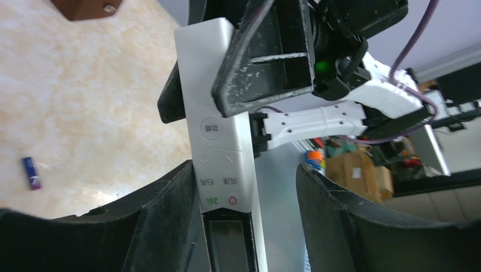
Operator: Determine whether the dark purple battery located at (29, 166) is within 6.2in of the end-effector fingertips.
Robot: no
